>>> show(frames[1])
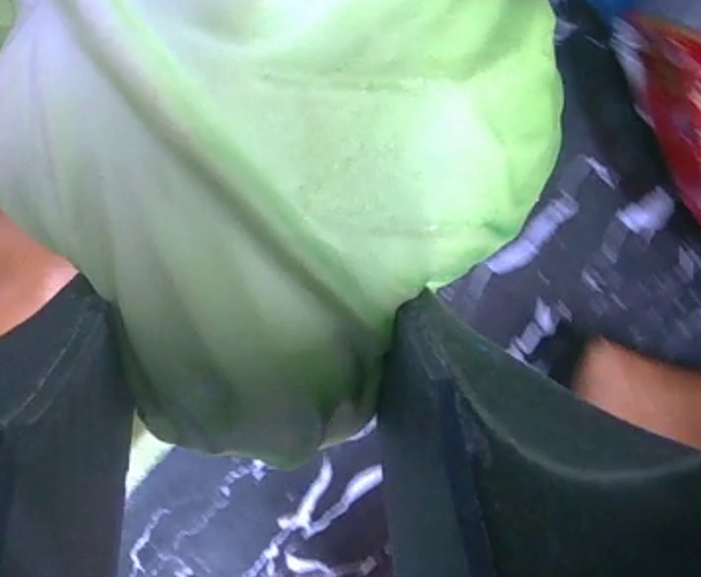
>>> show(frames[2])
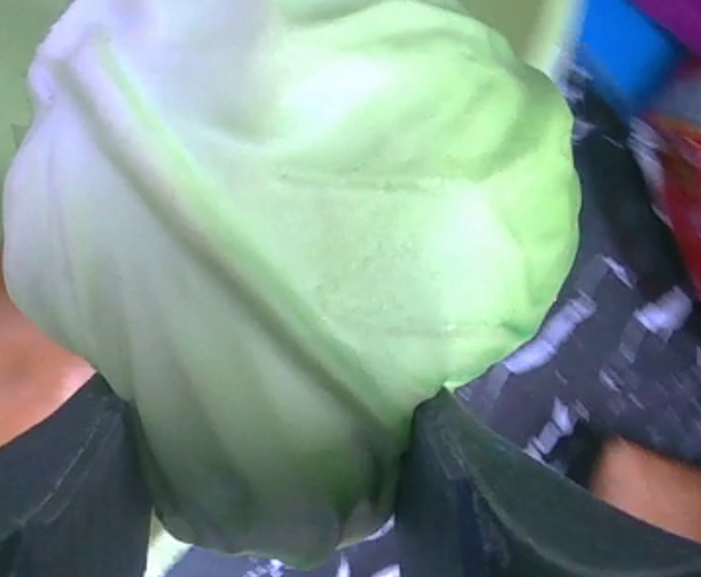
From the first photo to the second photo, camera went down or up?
Up.

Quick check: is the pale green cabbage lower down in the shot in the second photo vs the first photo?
Yes.

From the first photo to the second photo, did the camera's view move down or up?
Up.

